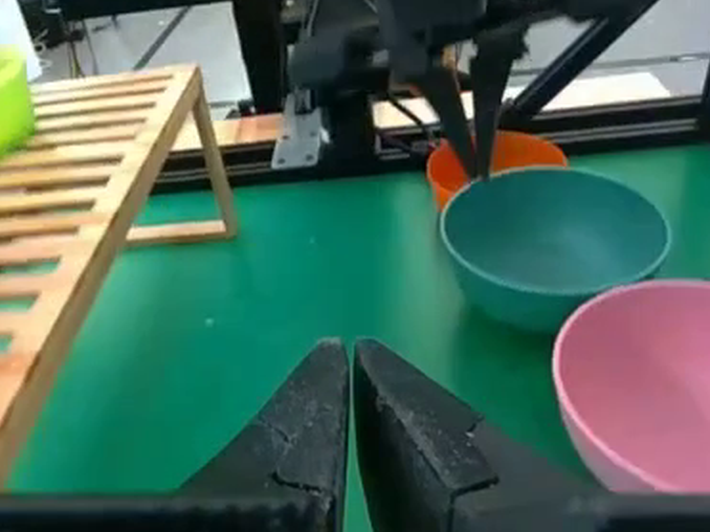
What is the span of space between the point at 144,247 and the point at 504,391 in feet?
1.19

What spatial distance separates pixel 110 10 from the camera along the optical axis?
3.146ft

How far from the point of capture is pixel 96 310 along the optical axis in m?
0.53

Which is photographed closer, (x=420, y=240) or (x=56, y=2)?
(x=420, y=240)

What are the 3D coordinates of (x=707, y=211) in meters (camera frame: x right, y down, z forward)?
(0.297, -0.047, 0.555)

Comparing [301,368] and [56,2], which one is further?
[56,2]

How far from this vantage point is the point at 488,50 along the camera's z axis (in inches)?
13.53

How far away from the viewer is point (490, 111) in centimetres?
35.8

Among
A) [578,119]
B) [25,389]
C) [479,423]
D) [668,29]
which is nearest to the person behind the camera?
[479,423]

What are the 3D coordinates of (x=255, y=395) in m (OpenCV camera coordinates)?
(-0.072, 0.092, 0.440)

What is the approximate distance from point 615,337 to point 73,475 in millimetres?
357

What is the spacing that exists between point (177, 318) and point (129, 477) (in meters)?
0.15

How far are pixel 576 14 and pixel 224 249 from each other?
1.199 feet

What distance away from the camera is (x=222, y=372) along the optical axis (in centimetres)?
46.1

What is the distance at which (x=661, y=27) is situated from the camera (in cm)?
259.8

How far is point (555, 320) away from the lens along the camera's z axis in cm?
41.6

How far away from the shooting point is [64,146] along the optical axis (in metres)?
0.41
